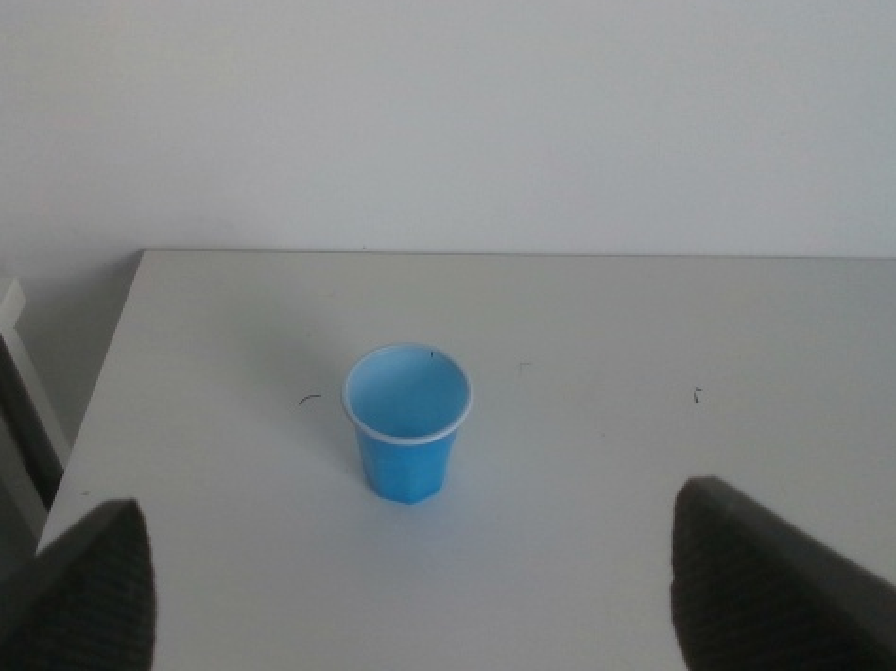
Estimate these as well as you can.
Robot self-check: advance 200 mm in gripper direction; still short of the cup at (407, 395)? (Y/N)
Y
